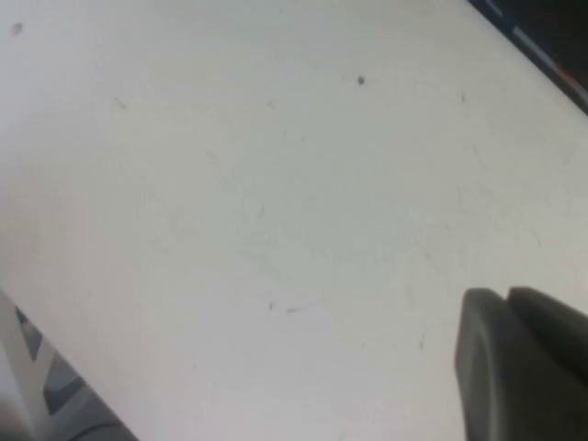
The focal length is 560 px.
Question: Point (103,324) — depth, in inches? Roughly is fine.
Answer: 14 in.

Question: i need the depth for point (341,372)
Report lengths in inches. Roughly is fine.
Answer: 12 in.

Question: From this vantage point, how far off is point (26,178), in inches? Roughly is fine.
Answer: 14 in.

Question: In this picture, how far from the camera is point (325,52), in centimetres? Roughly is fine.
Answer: 27 cm.

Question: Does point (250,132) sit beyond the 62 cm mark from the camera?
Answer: No.

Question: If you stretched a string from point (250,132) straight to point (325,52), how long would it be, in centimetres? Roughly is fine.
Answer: 6 cm.

